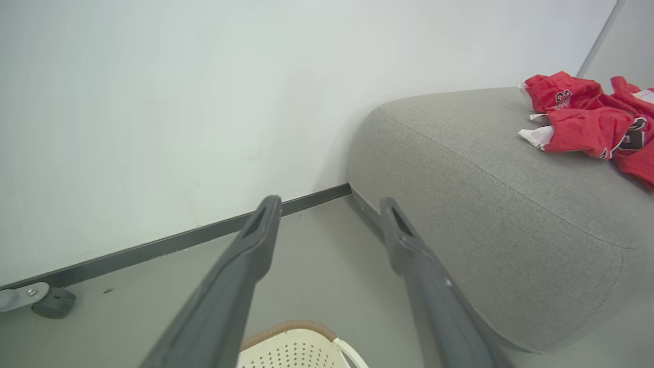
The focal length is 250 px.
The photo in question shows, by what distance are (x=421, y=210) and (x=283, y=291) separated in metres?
0.345

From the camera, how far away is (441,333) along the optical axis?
2.88 inches

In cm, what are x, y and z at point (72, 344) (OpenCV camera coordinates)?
(-47.1, 27.5, 42.6)

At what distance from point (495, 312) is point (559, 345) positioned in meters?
0.093

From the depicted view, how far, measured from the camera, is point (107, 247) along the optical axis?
521 millimetres

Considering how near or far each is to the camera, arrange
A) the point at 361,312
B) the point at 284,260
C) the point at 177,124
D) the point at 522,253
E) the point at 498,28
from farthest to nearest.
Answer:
the point at 498,28 → the point at 284,260 → the point at 361,312 → the point at 177,124 → the point at 522,253

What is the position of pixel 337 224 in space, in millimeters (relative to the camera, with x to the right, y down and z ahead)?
(30, 83, 733)

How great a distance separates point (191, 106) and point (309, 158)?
30.3cm

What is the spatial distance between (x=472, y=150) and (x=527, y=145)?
0.098 metres

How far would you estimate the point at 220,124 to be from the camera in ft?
1.622

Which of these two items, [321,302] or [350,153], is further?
[350,153]

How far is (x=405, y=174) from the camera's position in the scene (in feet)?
1.657

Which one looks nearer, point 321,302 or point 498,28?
point 321,302

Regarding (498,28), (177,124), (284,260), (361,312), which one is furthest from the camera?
(498,28)

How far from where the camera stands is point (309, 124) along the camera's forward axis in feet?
1.973

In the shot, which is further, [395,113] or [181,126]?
[395,113]

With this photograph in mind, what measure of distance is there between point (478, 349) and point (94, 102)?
1.776ft

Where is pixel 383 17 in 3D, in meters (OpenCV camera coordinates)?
(0.123, -0.388, 0.527)

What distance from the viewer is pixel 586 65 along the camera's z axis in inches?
42.87

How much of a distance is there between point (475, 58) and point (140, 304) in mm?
1102

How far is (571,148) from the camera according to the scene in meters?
0.368

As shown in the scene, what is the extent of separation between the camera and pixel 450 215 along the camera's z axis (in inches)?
17.25

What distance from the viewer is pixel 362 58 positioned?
1.849 feet
